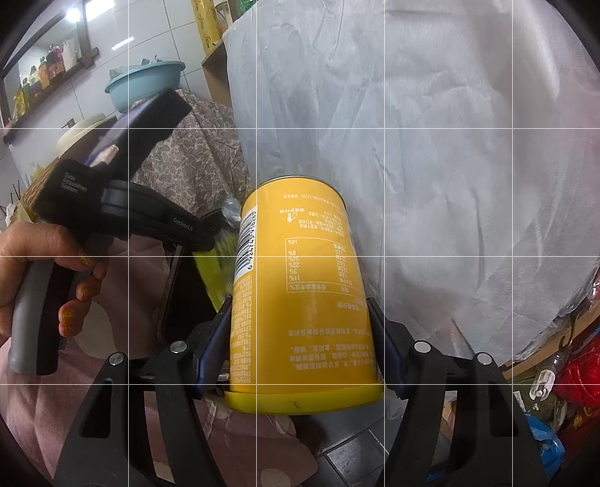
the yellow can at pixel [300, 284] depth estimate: 0.08 m
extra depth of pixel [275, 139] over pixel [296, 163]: 0.08 m
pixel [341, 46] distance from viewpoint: 0.15 m
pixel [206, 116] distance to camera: 0.67 m
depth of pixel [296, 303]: 0.08 m
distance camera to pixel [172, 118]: 0.12 m
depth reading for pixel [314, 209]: 0.11 m
